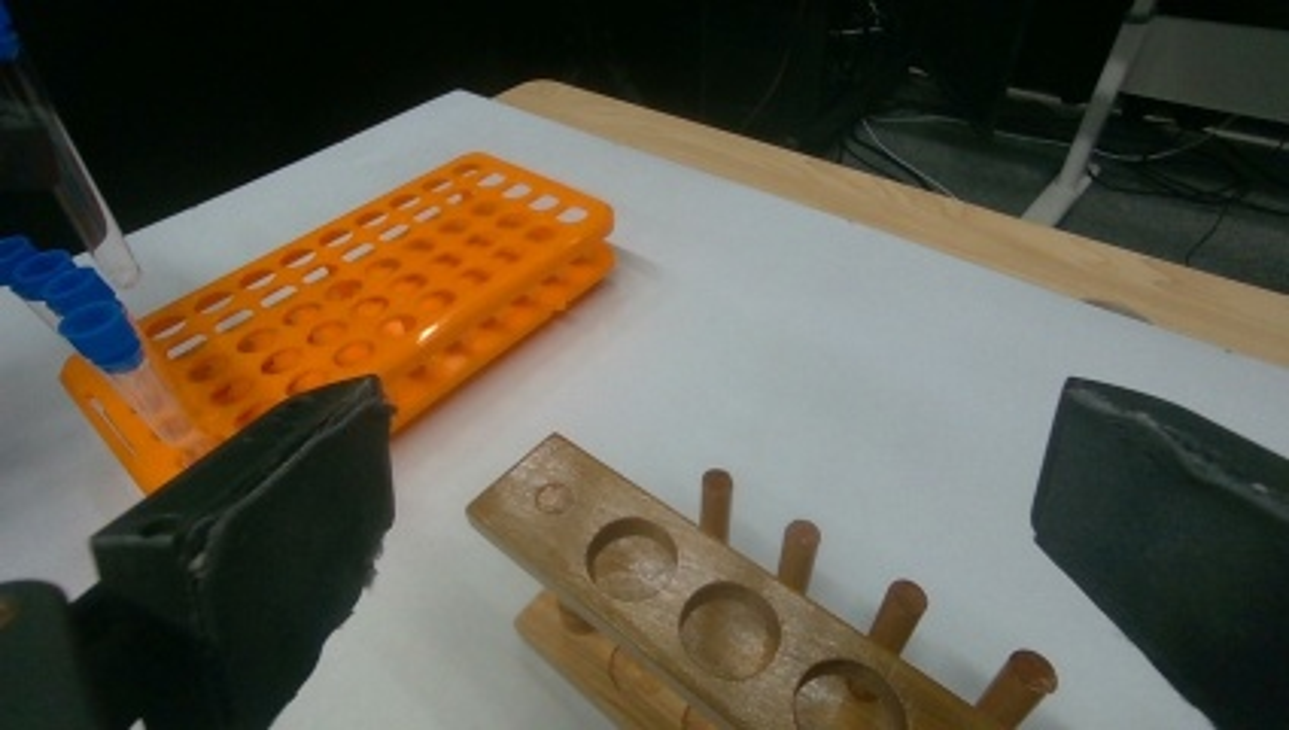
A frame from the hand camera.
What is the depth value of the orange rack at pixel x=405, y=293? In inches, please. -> 12.6
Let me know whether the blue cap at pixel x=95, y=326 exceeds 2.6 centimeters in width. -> no
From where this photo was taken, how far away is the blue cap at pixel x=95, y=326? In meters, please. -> 0.200
